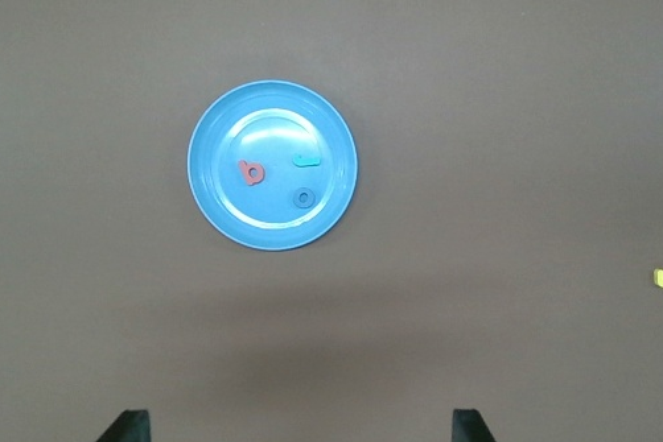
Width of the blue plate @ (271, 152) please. 0.197 m.
